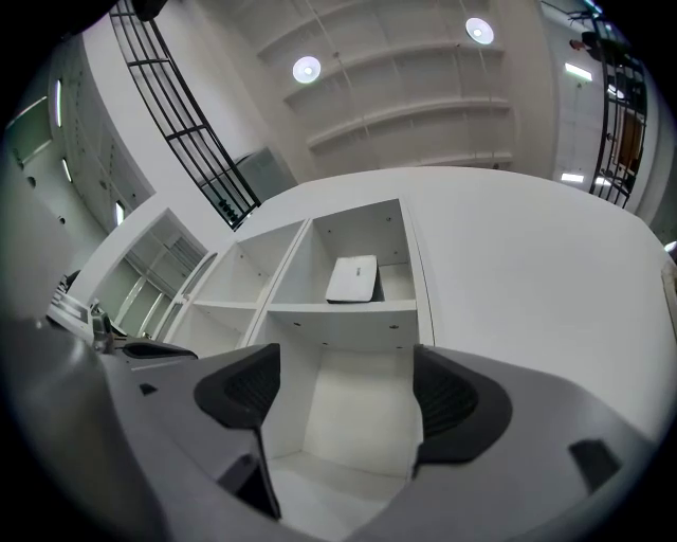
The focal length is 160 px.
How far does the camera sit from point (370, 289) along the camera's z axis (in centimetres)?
22.4

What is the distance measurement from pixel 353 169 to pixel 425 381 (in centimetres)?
475.1

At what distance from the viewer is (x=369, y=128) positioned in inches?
121.19

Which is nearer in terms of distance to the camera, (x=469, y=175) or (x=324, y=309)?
(x=324, y=309)

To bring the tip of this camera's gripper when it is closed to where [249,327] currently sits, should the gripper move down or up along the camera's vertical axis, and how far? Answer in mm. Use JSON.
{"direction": "down", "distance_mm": 56}

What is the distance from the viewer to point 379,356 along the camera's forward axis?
370 mm

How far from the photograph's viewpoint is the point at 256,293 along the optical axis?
27.93 inches

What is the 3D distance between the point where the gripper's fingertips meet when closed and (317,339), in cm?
28.3

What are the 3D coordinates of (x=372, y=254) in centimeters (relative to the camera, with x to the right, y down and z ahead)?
(10.4, -5.0, 53.1)

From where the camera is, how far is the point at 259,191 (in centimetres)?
330.1

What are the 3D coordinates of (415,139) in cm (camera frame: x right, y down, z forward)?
(178.0, -317.1, 305.6)

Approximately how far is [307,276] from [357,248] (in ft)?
0.654

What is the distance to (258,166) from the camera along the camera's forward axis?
3093mm

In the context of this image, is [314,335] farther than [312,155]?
No

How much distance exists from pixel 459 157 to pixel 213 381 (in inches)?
206.66

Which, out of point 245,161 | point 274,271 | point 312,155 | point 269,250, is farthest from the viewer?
point 312,155

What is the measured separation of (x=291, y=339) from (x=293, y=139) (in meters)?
4.536

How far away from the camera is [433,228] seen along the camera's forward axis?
58.4cm

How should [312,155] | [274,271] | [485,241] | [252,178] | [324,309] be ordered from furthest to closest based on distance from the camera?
[312,155]
[252,178]
[274,271]
[485,241]
[324,309]

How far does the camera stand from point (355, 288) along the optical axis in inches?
9.13

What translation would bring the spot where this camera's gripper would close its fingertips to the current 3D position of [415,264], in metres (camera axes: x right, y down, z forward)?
(0.115, -0.061, 0.118)

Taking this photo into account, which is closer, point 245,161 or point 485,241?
point 485,241

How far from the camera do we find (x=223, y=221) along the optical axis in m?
1.707

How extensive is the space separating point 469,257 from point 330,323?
1.583 ft

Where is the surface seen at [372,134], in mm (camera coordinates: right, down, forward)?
(749, -3266, 3178)

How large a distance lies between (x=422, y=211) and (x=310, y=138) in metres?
4.349

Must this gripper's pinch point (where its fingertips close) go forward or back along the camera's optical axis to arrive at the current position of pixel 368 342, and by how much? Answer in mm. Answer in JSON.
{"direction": "forward", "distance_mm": 207}
